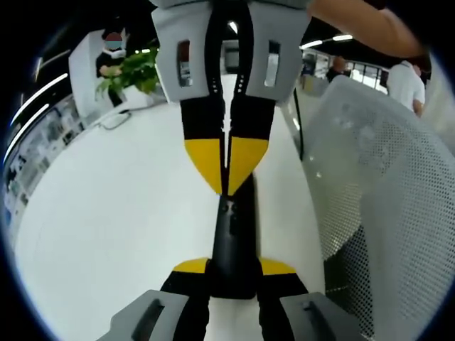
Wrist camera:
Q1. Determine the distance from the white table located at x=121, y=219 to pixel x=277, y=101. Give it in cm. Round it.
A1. about 21 centimeters

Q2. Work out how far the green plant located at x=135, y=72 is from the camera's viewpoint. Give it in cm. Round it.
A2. about 36 centimeters

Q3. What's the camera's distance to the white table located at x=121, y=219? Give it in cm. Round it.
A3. about 15 centimeters

